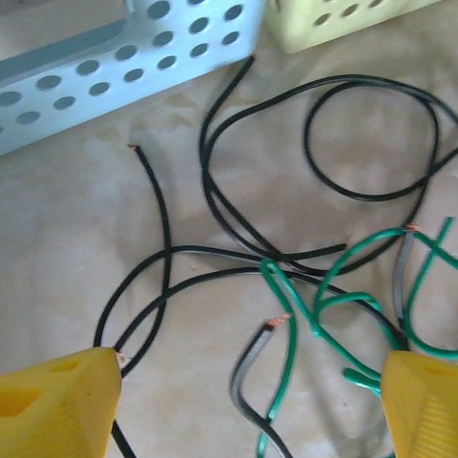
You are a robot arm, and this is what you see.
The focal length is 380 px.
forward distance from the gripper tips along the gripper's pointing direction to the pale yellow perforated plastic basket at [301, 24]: 119 mm
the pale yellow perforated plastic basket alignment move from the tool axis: 22 mm to the right, 82 mm up
